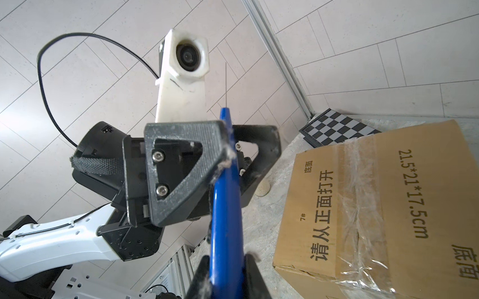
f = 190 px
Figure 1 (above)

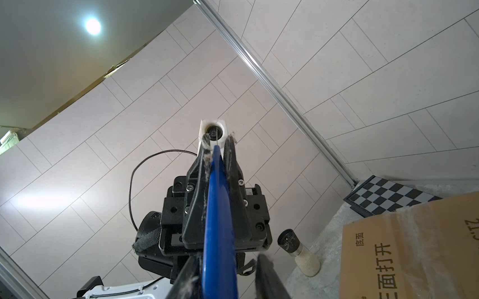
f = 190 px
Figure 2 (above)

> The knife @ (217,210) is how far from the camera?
9.8 cm
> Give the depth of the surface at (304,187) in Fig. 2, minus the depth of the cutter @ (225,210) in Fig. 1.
71.1 cm
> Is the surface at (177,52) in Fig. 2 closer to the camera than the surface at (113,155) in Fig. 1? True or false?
false
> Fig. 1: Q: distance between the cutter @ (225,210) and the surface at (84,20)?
71.7 cm
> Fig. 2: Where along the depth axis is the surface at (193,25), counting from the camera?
79.7 cm
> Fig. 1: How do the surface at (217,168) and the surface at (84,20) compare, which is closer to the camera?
the surface at (217,168)
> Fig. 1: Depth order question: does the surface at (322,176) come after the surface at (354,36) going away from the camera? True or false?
false
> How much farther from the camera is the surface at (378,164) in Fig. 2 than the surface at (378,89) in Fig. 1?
11.6 cm
